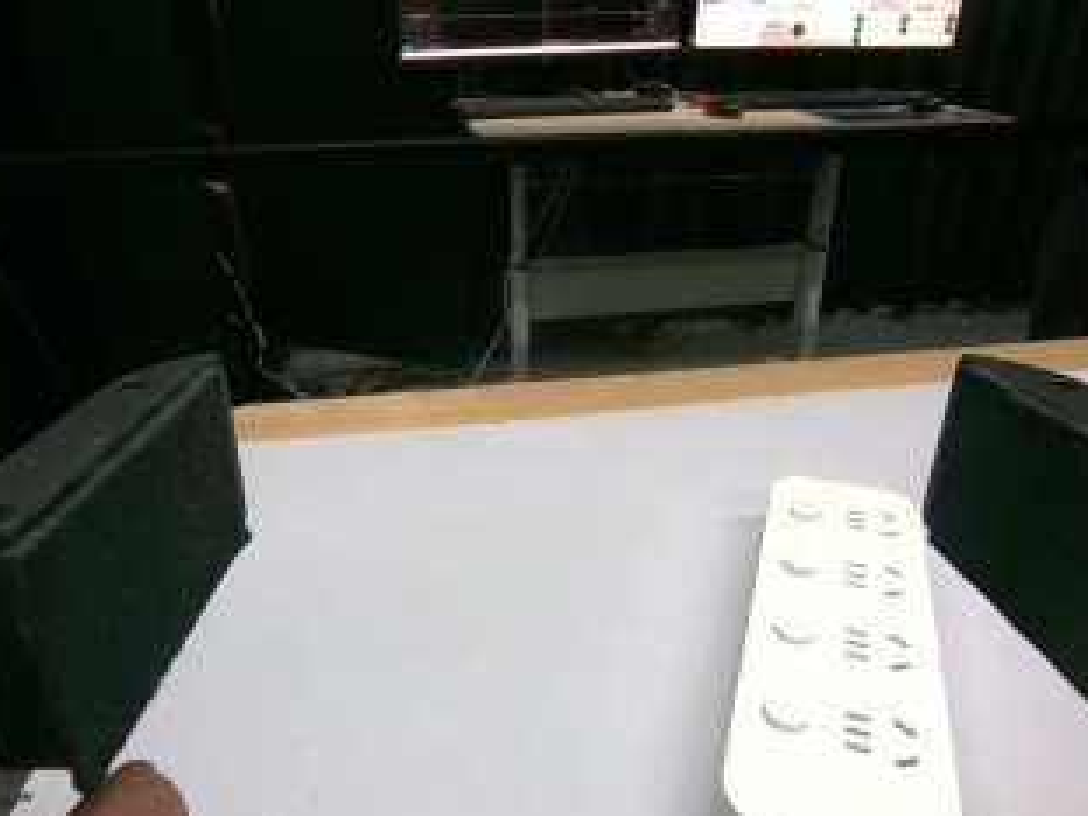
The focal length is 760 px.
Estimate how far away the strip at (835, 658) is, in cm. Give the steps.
True size ≈ 7.1 cm
Edge pixels: (743, 658), (939, 658)
Size in pixels = 939 − 743 = 196 px
Depth = focal length × true size ÷ size in pixels = 760 × 7.1 ÷ 196 = 27.5 cm
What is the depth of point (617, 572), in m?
0.371
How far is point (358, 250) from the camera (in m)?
2.200
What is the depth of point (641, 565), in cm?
37.5
